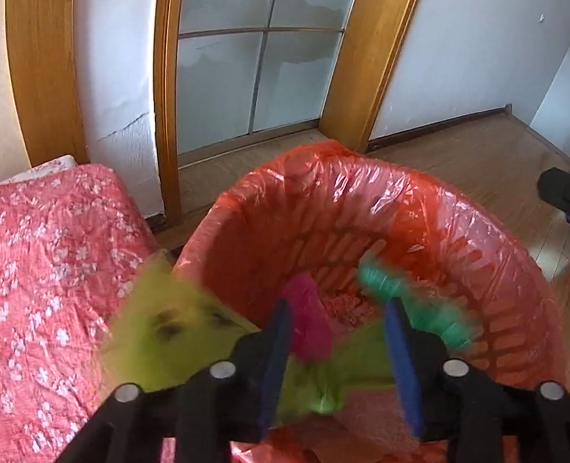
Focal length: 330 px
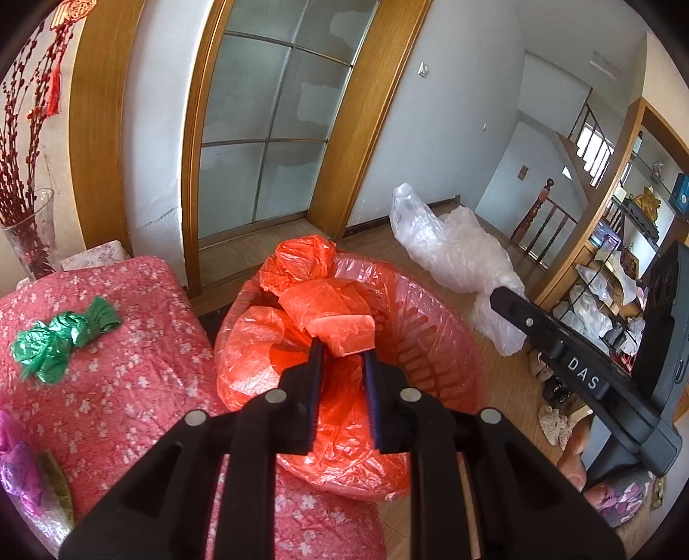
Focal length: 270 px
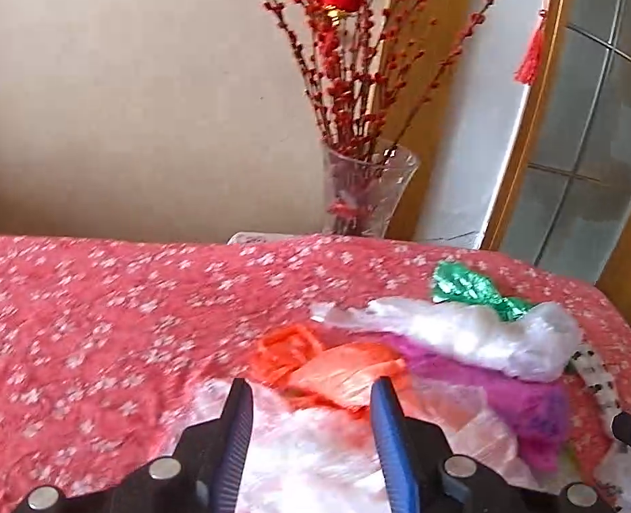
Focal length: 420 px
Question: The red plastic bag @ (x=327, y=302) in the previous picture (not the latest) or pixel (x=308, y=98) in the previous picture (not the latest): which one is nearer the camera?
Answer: red plastic bag @ (x=327, y=302) in the previous picture (not the latest)

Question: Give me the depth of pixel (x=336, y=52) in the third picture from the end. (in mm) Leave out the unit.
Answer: 1412

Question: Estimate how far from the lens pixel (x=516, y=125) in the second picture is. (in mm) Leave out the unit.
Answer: 3532

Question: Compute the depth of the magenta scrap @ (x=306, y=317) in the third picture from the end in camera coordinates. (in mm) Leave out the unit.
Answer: 300

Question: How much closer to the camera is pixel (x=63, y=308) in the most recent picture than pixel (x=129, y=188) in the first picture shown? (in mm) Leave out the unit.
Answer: 634

